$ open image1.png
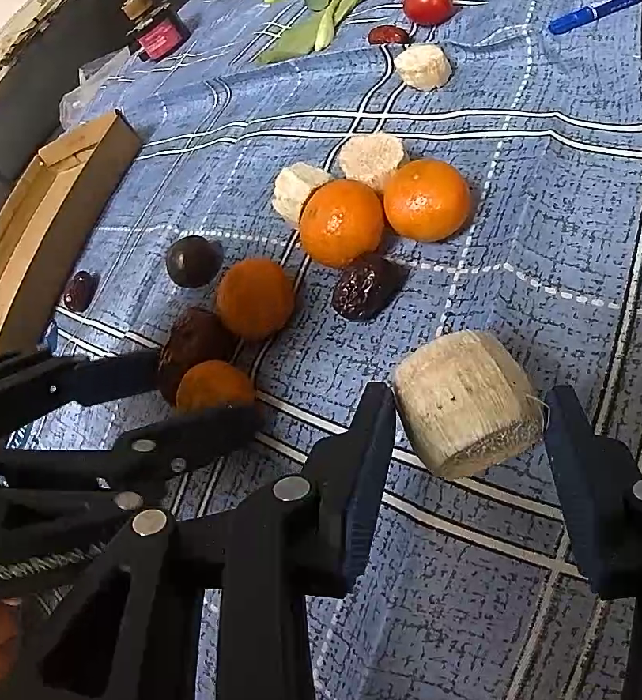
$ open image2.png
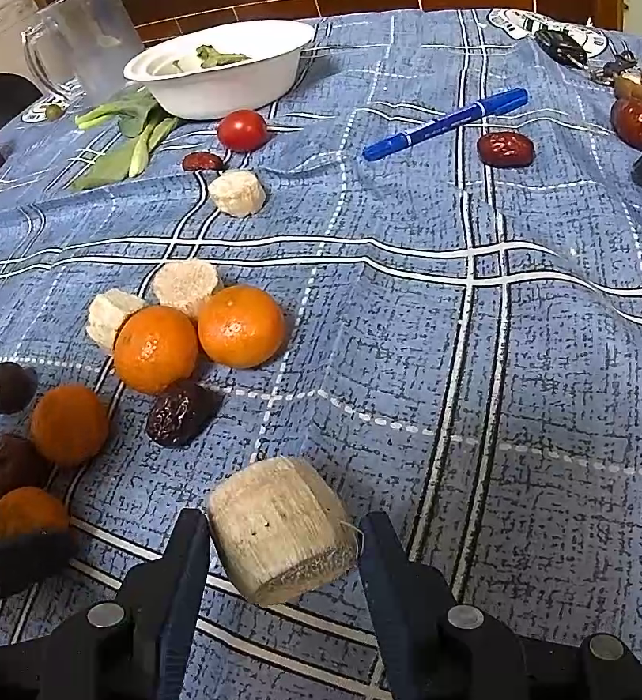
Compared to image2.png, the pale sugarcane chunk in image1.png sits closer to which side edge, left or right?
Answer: right
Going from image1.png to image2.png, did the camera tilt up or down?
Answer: up
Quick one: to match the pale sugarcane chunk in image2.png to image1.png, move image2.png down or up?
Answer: up
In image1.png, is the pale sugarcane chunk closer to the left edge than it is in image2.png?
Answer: no
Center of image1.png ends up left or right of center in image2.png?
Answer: left
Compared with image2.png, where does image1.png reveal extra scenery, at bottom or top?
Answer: bottom
